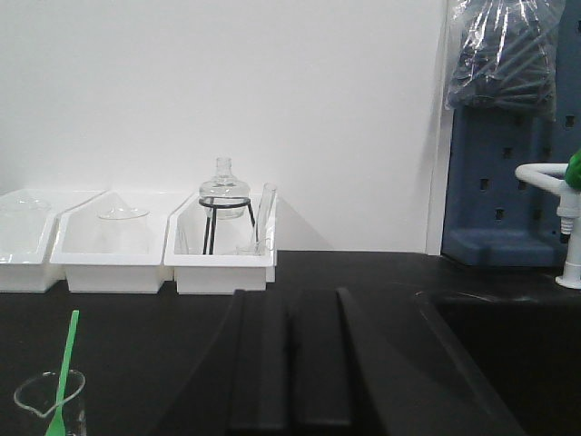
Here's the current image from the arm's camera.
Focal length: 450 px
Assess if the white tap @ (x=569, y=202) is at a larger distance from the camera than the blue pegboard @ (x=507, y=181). No
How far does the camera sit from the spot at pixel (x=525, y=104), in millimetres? Around 735 mm
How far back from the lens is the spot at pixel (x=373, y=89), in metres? Around 0.808 m
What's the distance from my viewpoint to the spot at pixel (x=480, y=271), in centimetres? Around 77.5 cm
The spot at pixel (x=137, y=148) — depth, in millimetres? Around 825 mm
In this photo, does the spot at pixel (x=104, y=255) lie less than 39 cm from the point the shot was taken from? No
